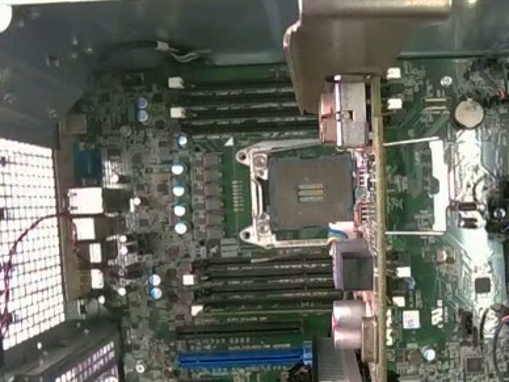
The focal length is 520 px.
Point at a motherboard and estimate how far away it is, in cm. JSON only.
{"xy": [232, 210], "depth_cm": 36.7}
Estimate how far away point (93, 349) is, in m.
0.33
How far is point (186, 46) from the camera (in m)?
0.32
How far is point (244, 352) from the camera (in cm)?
37.2
